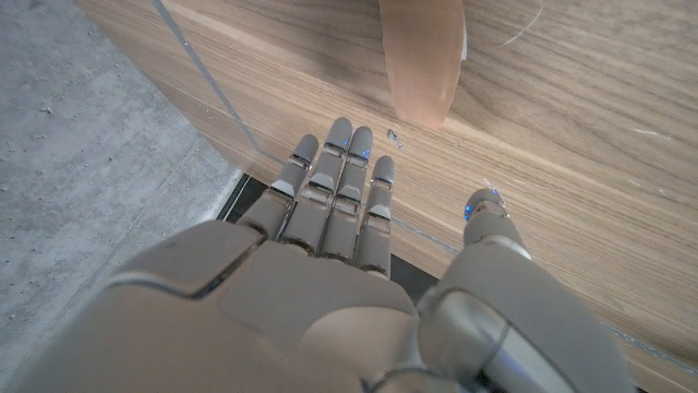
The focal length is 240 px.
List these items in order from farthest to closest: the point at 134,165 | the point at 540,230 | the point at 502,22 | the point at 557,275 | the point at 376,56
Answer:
the point at 134,165
the point at 557,275
the point at 540,230
the point at 376,56
the point at 502,22

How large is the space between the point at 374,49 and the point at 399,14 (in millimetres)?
31

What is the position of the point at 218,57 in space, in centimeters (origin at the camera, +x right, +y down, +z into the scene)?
(-14.9, -15.1, 26.9)

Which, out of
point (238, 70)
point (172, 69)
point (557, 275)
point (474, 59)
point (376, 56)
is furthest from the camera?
point (172, 69)

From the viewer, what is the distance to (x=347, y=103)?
226 mm

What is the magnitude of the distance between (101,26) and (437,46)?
1.613 ft

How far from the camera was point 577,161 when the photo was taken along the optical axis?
16.0 cm

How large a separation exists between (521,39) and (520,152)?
0.079m

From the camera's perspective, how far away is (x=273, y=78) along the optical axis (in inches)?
9.90

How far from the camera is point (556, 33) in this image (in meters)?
0.111

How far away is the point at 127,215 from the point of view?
51.8cm

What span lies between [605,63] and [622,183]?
0.290ft

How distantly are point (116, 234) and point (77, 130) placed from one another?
0.215m

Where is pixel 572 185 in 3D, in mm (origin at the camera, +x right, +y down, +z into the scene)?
(161, -14, 178)

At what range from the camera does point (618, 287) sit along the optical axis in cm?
26.0

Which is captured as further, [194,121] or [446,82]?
[194,121]

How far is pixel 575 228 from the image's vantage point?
216 millimetres

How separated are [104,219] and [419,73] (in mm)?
637

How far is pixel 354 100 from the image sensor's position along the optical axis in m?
0.218

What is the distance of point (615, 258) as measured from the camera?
0.727 feet

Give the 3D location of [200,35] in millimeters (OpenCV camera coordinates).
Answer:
(-159, -163, 252)

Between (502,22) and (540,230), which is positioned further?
(540,230)

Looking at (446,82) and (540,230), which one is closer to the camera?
(446,82)
